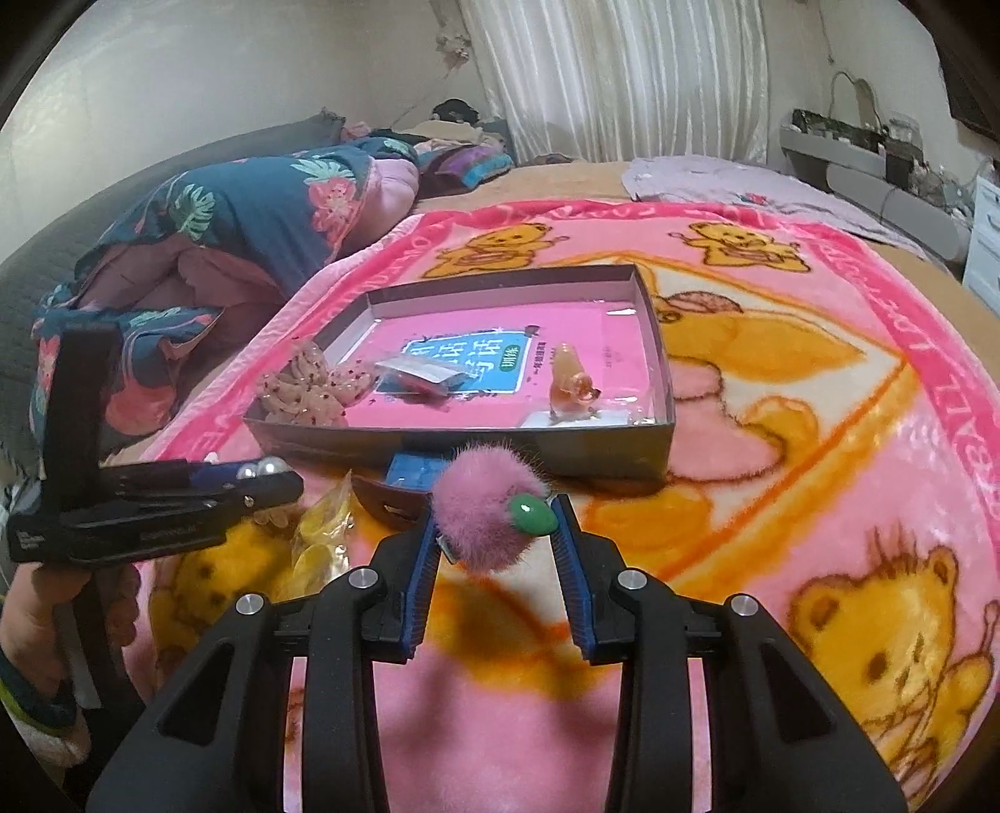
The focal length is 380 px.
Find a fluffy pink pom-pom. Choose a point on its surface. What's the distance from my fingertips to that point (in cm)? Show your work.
Where the fingertips would meet: at (499, 516), depth ≈ 12.9 cm
Fluffy pink pom-pom: at (470, 495), depth ≈ 11.4 cm
Forward = object depth - fingertip depth = 11.4 - 12.9 = -1.5 cm
Right of the fingertips ≈ -0.9 cm
Down from the fingertips ≈ -1.1 cm
Distance = √(forward² + right² + down²) = √((-1.5)² + (-0.9)² + (-1.1)²) = 2.1 cm
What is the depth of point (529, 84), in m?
1.904
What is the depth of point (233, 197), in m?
0.408
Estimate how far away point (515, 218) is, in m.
0.657
